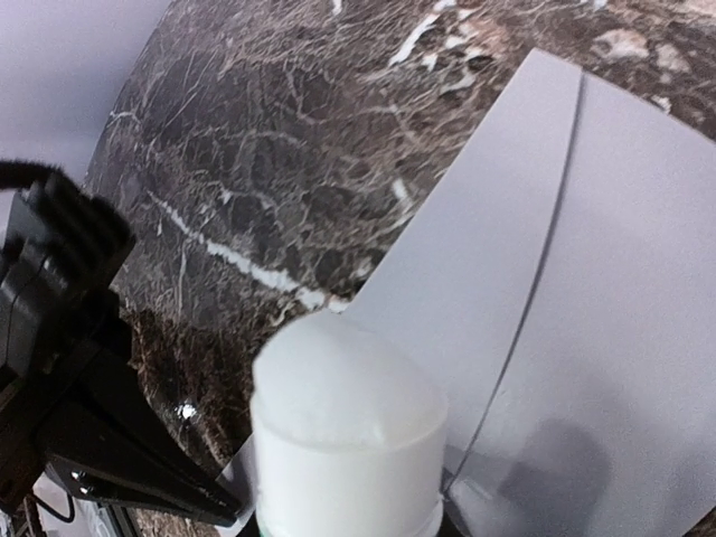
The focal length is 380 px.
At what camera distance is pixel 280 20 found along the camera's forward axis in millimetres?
180

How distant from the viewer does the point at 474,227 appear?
0.320 feet

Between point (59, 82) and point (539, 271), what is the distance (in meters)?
0.53

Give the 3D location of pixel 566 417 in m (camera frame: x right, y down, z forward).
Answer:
(0.051, 0.034, 0.074)

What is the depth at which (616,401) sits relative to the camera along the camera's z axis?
6.8cm

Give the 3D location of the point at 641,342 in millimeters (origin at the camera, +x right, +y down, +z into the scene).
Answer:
(65, 16, 67)

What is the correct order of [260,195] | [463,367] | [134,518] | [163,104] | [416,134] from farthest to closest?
[163,104]
[134,518]
[260,195]
[416,134]
[463,367]

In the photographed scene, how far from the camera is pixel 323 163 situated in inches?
5.35

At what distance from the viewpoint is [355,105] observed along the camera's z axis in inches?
5.21

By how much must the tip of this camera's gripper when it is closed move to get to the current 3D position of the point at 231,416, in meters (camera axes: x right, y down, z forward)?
(-0.048, 0.008, 0.051)

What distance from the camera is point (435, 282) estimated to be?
0.10 m

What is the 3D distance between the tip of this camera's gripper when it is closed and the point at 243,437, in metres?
0.06

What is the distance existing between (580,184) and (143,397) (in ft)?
0.50

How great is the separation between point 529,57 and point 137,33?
0.48 m

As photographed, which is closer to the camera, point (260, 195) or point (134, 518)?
point (260, 195)

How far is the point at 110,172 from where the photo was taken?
321mm

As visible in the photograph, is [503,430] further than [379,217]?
No

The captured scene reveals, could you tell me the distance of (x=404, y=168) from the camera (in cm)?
11.5

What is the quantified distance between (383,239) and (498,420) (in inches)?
2.40

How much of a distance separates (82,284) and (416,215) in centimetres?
8.7

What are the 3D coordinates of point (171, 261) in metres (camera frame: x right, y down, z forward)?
(-0.097, -0.004, 0.196)

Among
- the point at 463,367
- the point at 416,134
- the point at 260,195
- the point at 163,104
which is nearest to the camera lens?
the point at 463,367

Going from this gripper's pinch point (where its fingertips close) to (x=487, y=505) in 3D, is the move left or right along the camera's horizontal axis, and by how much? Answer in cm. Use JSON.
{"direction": "right", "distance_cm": 2.8}

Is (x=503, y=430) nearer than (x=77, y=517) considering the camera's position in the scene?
Yes

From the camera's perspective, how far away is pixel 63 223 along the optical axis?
0.06 m

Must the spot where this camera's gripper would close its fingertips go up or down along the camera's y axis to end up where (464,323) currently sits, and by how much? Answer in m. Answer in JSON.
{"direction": "up", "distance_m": 0.038}

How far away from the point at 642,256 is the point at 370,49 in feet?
0.39
